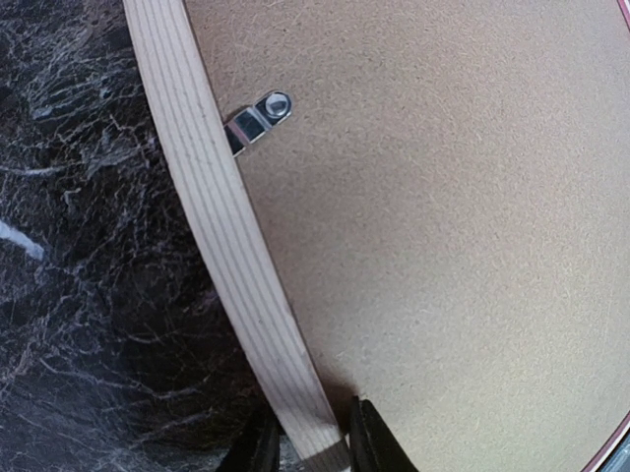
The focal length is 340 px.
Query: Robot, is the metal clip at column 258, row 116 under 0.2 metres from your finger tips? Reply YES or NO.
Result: YES
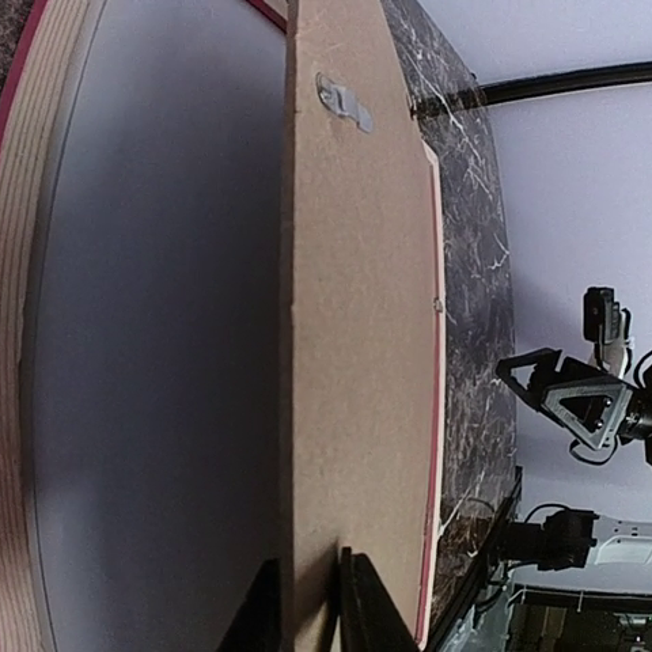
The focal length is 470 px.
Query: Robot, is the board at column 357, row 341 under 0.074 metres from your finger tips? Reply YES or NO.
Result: YES
